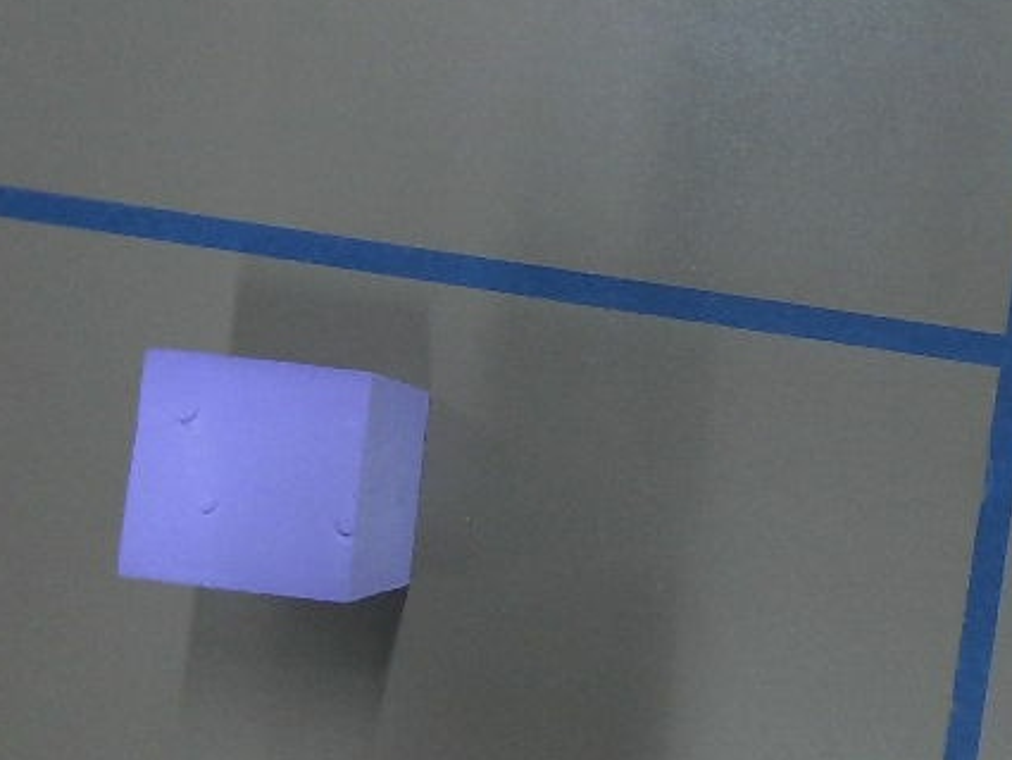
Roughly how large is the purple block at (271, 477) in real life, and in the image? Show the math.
Actual size: about 7.9 cm
Edges: (132, 462), (418, 494)
Apparent size = sqrt((418 - 132)^2 + (494 - 462)^2) = 288 px
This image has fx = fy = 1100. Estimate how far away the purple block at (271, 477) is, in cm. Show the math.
Distance = focal length * actual size / apparent size = 1100 * 7.9 / 288 = 30.2 cm
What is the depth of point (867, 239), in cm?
34.1
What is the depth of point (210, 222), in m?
0.350
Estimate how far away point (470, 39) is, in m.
0.349
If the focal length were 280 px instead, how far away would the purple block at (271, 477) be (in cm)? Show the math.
Distance = focal length * actual size / apparent size = 280 * 7.9 / 288 = 7.7 cm
